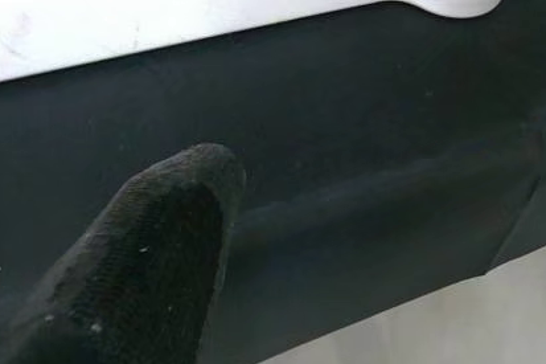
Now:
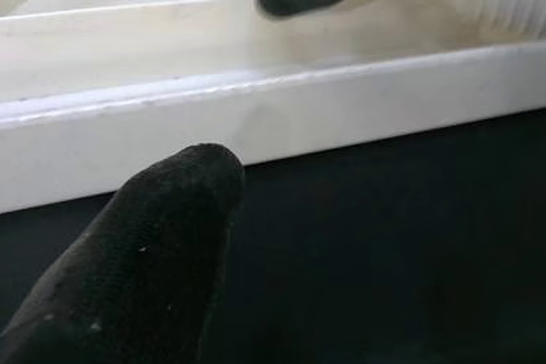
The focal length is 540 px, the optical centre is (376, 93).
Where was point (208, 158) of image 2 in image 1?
on the gripper
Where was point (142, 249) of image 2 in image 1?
on the gripper
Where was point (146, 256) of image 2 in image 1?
on the gripper
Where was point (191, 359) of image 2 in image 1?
on the gripper
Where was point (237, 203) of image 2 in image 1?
on the gripper
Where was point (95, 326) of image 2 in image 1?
on the gripper
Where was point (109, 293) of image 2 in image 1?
on the gripper
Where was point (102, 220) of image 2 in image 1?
on the gripper
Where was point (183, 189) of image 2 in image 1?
on the gripper
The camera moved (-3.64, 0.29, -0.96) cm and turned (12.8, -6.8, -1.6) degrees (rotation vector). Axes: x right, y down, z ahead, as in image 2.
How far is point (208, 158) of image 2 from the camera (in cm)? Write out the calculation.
In image 1: it moves with the camera, so can't triangulate
Depth by eye ≈ 9.0 cm
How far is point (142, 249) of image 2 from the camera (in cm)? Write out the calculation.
In image 1: it moves with the camera, so can't triangulate
Depth by eye ≈ 6.7 cm
